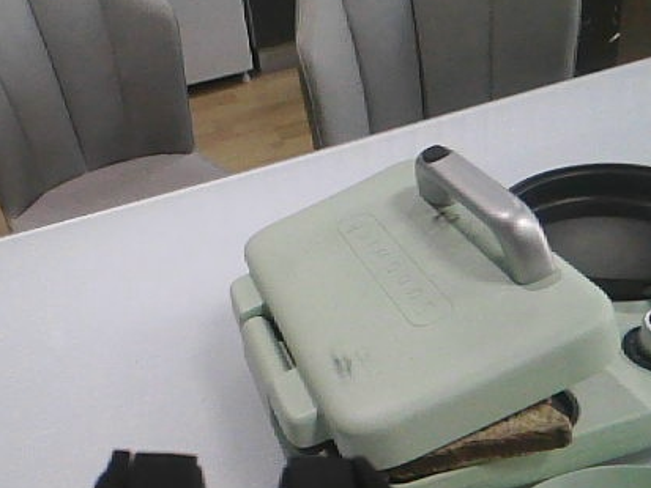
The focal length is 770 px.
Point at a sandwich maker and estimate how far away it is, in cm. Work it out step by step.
Location: (412, 310)
Opposite edges: (453, 152), (547, 478)
Size in pixels = sqrt((547 - 453)^2 + (478 - 152)^2) = 339 px
Physical size: about 20.9 cm
Depth = focal length * physical size / size in pixels = 770 * 20.9 / 339 = 47.5 cm
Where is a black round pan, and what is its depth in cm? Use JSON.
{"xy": [639, 227], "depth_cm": 58.8}
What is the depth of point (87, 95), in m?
1.68
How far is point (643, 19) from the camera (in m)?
1.72
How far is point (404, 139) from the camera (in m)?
0.91
